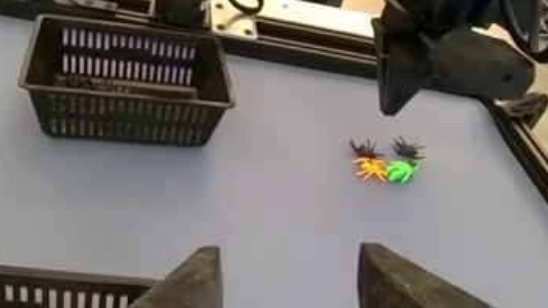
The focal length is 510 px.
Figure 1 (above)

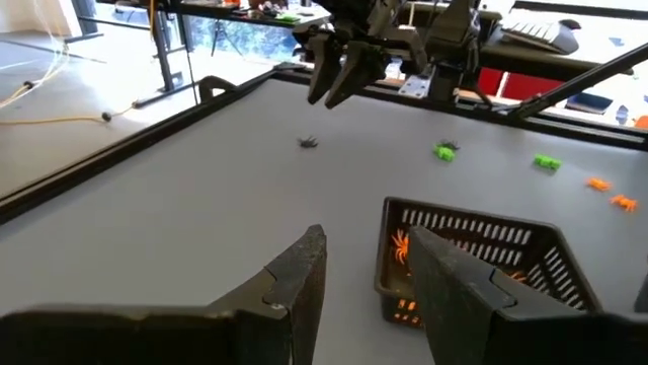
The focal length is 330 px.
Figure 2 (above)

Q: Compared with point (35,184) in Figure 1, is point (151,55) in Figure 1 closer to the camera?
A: no
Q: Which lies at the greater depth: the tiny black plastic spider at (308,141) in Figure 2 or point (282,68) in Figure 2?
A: Point (282,68) in Figure 2 is deeper.
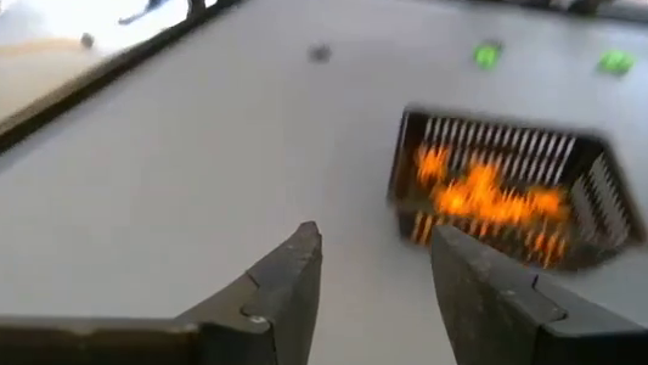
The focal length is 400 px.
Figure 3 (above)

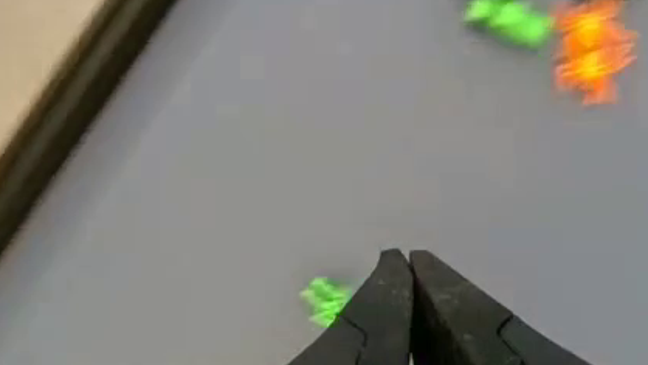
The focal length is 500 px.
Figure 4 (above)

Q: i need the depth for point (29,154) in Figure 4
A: Its depth is about 24.3cm.
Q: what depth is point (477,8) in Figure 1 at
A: Depth: 37.6cm.
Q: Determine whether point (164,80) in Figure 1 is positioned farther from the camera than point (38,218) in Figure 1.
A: yes
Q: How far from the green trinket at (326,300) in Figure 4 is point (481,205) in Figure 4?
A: I get 8.1cm.
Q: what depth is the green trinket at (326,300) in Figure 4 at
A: 22.4cm or so.
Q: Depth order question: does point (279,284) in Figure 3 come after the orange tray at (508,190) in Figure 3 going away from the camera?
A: no
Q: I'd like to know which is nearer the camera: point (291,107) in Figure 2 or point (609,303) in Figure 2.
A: Pretty sure it's point (609,303) in Figure 2.
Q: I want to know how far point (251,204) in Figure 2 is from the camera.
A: Close to 37.8cm.
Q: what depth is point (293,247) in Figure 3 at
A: I'd say 8.9cm.
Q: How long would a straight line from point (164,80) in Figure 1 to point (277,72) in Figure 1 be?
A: I'd say 13.9cm.
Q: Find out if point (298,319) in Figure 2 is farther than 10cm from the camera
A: no
